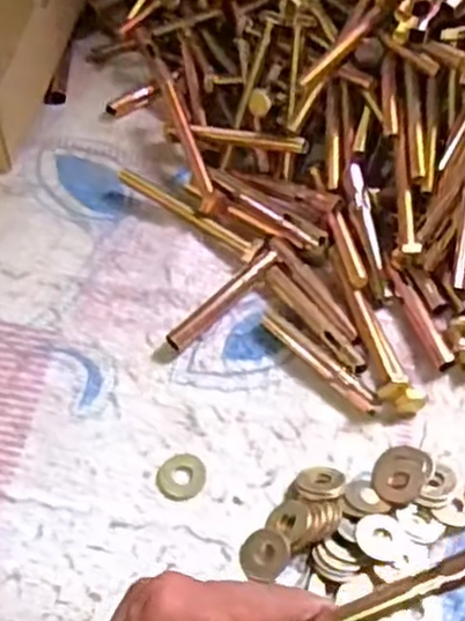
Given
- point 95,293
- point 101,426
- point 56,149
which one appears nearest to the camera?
point 101,426

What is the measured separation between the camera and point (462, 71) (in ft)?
1.505

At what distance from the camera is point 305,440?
0.409 metres

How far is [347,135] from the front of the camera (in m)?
0.494

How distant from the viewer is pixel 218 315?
0.457m

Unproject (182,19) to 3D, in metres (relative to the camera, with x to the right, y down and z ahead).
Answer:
(-0.036, -0.205, 0.573)

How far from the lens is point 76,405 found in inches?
16.79

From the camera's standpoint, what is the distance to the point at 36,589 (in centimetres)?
36.3

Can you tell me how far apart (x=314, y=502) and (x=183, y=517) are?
67 millimetres

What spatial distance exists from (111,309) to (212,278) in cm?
6.3

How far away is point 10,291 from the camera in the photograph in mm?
467

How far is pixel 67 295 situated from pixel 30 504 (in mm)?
134

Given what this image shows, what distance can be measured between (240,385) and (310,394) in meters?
0.040

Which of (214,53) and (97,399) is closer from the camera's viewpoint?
(97,399)

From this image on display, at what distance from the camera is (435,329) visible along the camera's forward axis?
1.460ft

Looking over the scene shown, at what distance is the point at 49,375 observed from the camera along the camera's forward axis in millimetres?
439

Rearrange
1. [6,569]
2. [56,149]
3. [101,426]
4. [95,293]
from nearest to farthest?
1. [6,569]
2. [101,426]
3. [95,293]
4. [56,149]

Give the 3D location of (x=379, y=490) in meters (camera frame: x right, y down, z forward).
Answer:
(0.074, 0.091, 0.385)

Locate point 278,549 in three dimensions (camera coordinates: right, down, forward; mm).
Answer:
(22, 116, 367)

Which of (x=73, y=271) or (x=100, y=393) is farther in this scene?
(x=73, y=271)

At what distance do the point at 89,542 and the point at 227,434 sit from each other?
0.092 m

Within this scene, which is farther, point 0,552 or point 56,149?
point 56,149

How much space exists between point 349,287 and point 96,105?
24.2 centimetres
